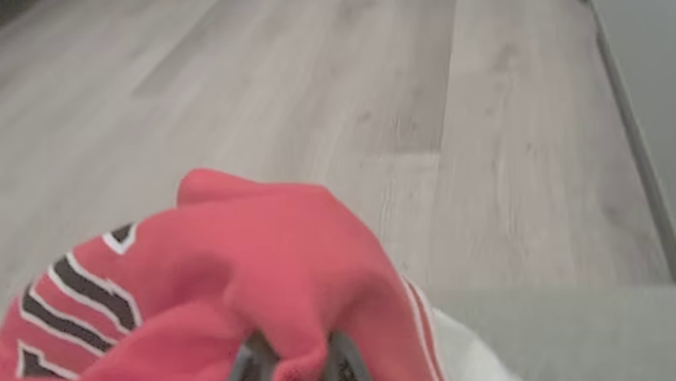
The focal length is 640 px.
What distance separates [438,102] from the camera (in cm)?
124.7

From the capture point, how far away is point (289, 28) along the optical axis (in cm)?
172.7

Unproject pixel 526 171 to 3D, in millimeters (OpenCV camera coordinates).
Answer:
(286, -25, 1009)

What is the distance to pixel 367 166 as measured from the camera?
108.3cm

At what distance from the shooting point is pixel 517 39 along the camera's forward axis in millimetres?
1448

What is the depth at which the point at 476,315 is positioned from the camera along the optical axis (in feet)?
0.882

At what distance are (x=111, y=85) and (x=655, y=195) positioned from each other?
4.111 ft

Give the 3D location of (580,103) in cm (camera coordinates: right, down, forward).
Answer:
(41.7, -14.5, 116.7)

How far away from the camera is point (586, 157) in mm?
1019

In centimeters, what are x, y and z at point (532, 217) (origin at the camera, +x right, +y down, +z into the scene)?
(26.8, 3.9, 90.8)

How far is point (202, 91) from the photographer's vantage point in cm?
145.5

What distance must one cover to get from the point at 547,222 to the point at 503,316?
665mm

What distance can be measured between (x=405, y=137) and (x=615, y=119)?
340mm

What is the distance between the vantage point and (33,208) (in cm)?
112.5

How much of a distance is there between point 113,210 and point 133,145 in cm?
23.8

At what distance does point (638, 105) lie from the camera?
0.830m

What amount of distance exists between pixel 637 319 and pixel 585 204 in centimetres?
70.9
